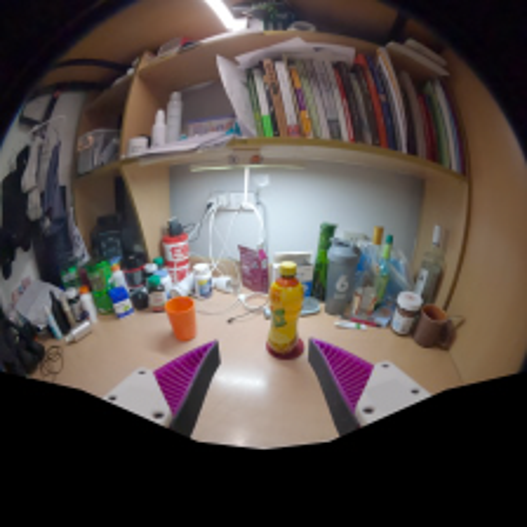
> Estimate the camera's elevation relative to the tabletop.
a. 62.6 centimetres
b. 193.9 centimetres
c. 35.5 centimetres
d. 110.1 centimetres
c
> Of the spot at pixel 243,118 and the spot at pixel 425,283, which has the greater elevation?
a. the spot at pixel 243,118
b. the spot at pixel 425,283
a
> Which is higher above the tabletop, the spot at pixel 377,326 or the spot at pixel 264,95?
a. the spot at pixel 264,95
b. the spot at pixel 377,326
a
